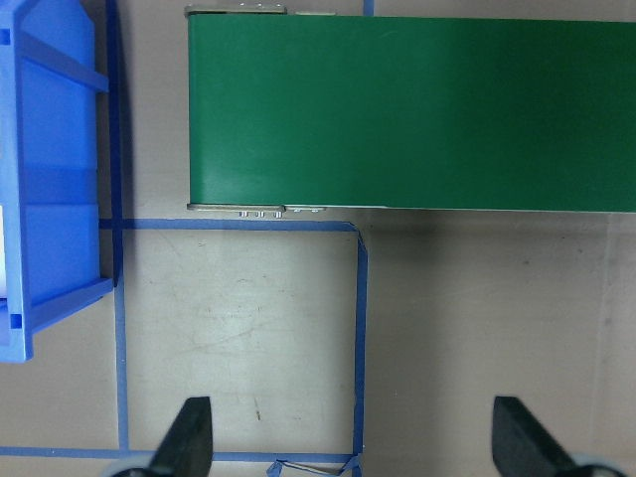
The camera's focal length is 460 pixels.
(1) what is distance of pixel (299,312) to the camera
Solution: Pixel (299,312) sits about 0.457 m away.
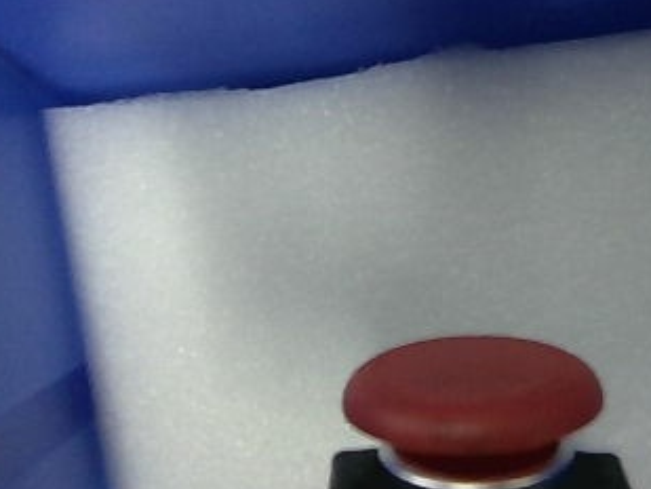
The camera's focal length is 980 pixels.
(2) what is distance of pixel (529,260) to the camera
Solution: Pixel (529,260) sits about 0.190 m away.
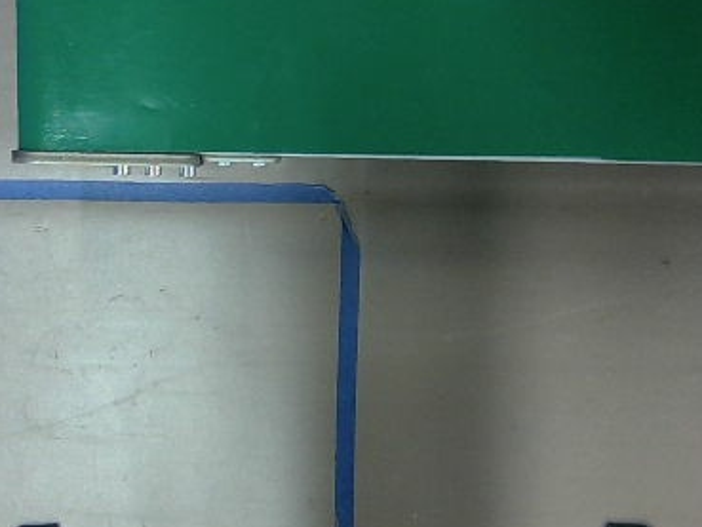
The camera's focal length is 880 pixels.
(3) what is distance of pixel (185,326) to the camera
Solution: Pixel (185,326) sits about 0.450 m away.
